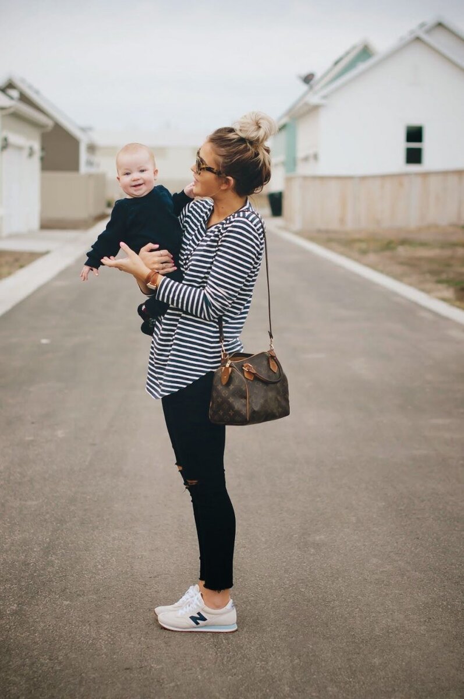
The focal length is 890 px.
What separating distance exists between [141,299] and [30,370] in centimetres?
523

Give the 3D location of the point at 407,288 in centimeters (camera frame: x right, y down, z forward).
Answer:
(303, -106, 1530)

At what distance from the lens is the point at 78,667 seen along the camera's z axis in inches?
121

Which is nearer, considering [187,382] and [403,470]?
[187,382]

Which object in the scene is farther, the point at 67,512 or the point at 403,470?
the point at 403,470

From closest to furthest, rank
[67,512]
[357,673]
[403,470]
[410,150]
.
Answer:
[357,673], [67,512], [403,470], [410,150]

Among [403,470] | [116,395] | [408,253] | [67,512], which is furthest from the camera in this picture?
[408,253]

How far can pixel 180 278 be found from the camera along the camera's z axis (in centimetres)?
325

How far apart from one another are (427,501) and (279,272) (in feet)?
41.2

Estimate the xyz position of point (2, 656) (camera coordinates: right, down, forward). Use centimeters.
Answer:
(-81, 108, 313)

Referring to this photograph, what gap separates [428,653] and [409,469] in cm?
249

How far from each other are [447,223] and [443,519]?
88.7 feet

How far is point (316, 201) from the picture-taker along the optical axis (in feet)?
103

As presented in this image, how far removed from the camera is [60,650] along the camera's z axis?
10.5 feet

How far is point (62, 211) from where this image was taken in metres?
37.0

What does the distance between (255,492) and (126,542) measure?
3.48ft

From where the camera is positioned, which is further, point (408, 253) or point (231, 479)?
point (408, 253)

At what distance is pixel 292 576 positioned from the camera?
12.8 ft

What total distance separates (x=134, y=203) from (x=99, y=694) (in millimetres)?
1704

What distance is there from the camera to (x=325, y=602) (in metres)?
3.66

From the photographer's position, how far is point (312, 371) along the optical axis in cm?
862

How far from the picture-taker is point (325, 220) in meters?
31.7

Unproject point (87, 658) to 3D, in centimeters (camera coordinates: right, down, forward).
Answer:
(-51, 109, 313)
